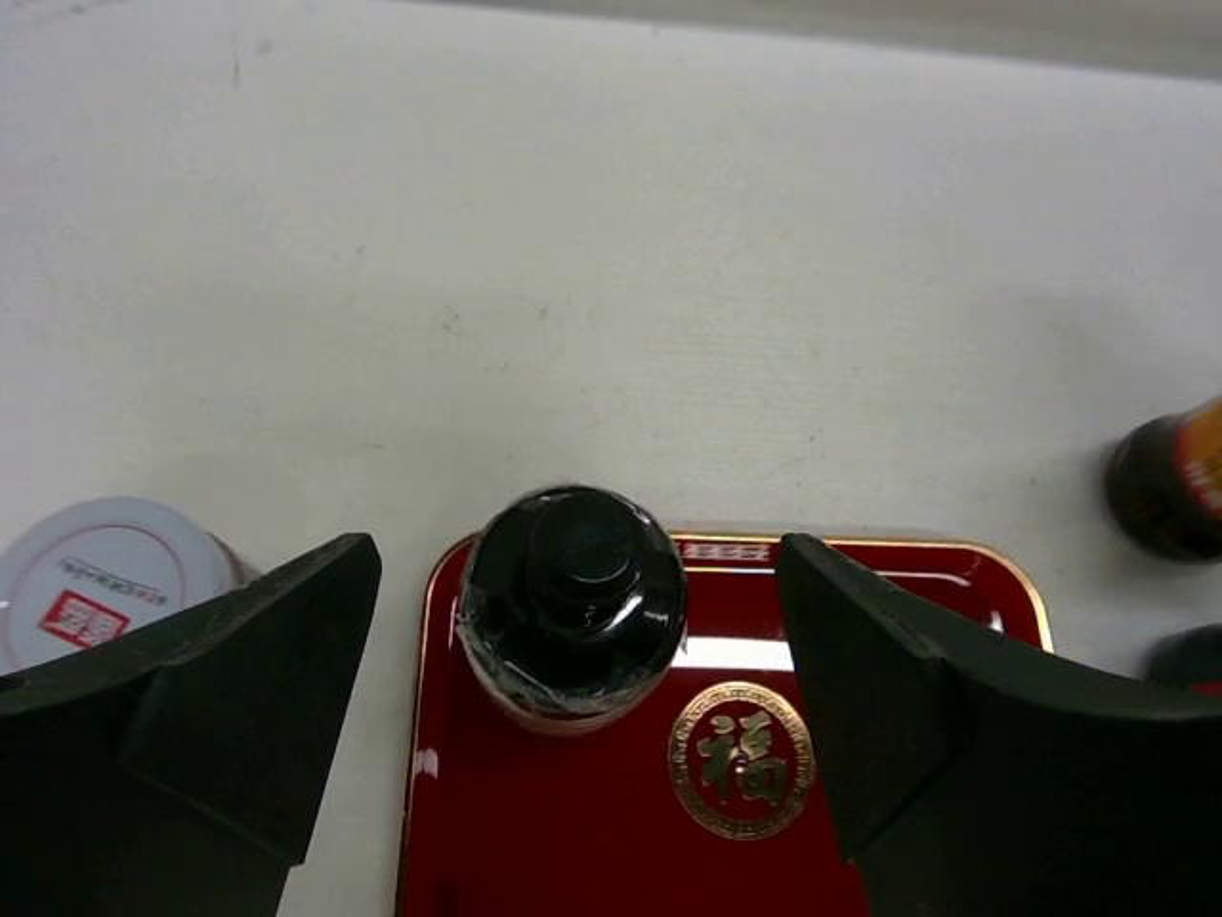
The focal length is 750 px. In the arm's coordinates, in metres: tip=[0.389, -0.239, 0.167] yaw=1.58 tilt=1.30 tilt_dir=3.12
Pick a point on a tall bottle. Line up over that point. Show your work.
Tall bottle: pixel (1165, 469)
Spot straight below the gripper: (571, 557)
Error right in the image ≈ 0.249 m
Error up in the image ≈ 0.076 m
Image right, in the arm's axes = (cos(yaw), sin(yaw)) = (cos(1.58), sin(1.58)) = (-0.009, 1.000)
Image up, in the arm's axes = (-sin(yaw), cos(yaw)) = (-1.000, -0.009)
Move = error right × image right + error up × image up = 0.249 × (-0.009, 1.000) + 0.076 × (-1.000, -0.009) = (-0.078, 0.248) m
Target = tip + move = (0.389, -0.239) + (-0.078, 0.248) = (0.311, 0.009) m
Length of the move = √((-0.078)² + 0.248²) = 0.260 m
Lined up before the move (within 0.02 m)? 0.260 ≥ 0.02, so no
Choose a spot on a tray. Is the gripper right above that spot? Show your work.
Tray: pixel (684, 810)
Spot straight below the gripper: (571, 557)
Error right in the image ≈ 0.054 m
Error up in the image ≈ -0.049 m
Image right, in the arm's axes = (cos(yaw), sin(yaw)) = (cos(1.58), sin(1.58)) = (-0.009, 1.000)
Image up, in the arm's axes = (-sin(yaw), cos(yaw)) = (-1.000, -0.009)
Move = error right × image right + error up × image up = 0.054 × (-0.009, 1.000) + (-0.049) × (-1.000, -0.009) = (0.049, 0.054) m
Target = tip + move = (0.389, -0.239) + (0.049, 0.054) = (0.438, -0.185) m
Length of the move = √(0.049² + 0.054²) = 0.073 m
Lined up (within 0.02 m)? 0.073 ≥ 0.02, so no
